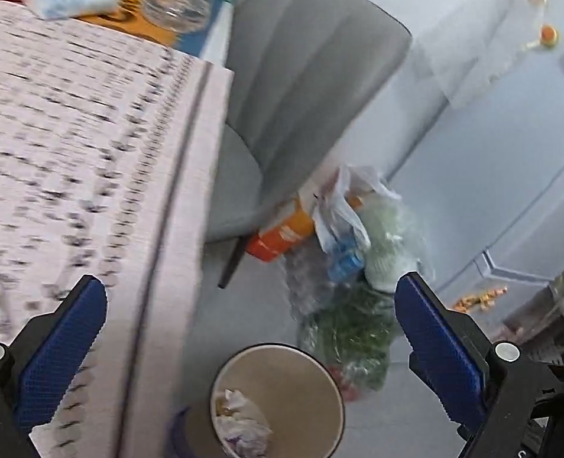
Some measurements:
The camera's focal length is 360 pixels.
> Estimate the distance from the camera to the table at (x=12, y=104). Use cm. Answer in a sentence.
I'd estimate 26.2 centimetres.
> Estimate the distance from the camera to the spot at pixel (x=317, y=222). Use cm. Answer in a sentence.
I'd estimate 114.3 centimetres.
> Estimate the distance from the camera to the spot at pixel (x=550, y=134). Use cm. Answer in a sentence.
I'd estimate 69.1 centimetres.
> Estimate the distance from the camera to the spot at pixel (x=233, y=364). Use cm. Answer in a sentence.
I'd estimate 57.3 centimetres.
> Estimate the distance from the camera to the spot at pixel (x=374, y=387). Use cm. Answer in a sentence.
I'd estimate 101.8 centimetres.
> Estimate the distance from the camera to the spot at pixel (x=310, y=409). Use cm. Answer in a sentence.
I'd estimate 65.8 centimetres.
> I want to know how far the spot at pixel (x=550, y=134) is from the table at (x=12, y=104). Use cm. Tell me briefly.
Around 102.1 centimetres.
